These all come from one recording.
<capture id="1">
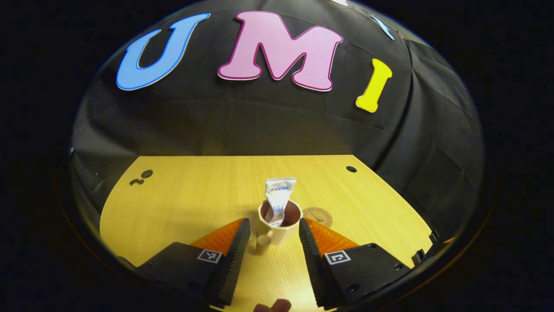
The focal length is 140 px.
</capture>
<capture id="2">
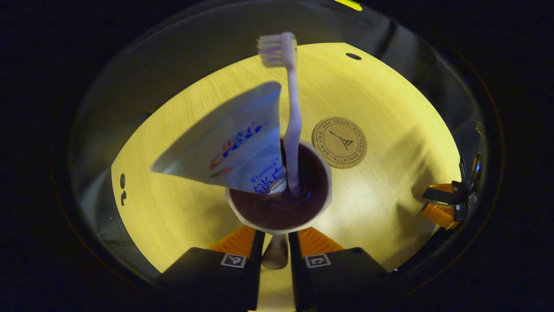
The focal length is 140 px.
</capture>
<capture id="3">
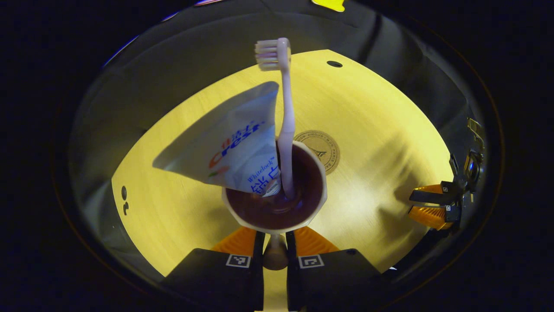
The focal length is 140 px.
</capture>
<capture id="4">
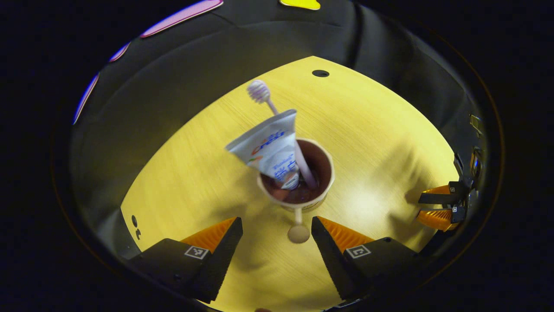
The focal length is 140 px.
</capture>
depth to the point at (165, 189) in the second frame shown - 19 cm
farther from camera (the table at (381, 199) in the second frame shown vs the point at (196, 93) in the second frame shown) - the point at (196, 93) in the second frame shown
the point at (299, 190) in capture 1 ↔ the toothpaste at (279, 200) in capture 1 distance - 20 cm
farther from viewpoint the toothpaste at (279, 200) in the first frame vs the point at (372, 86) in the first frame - the point at (372, 86) in the first frame
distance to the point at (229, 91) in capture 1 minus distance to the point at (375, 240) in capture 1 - 12 cm
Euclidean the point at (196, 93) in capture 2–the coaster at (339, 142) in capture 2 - 32 cm
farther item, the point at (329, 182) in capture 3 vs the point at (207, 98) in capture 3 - the point at (207, 98) in capture 3
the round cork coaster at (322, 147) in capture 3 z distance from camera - 23 cm
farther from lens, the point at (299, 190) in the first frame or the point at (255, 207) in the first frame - the point at (299, 190) in the first frame
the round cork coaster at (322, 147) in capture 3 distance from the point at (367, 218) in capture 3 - 17 cm
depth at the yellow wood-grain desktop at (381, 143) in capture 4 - 23 cm
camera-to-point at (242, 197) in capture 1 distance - 34 cm
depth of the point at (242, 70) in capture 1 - 30 cm
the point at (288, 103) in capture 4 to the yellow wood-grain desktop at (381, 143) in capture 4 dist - 23 cm
